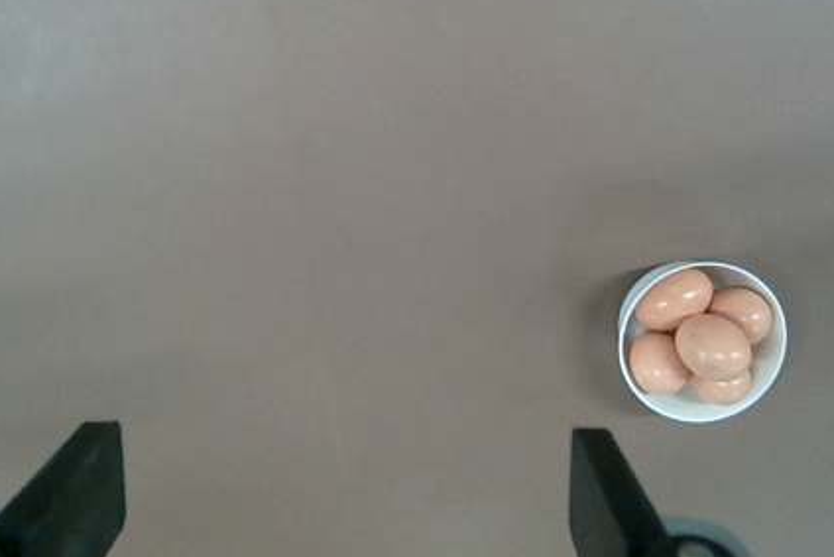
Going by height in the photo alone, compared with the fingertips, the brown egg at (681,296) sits higher.
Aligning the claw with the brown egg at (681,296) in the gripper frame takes 8.2 inches right and 2.9 inches down.
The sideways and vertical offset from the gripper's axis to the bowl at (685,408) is 8.4 inches right and 6.1 inches down.
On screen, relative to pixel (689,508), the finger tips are higher.
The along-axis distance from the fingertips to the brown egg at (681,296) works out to 14.2 inches.
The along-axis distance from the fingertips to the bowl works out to 14.1 inches.
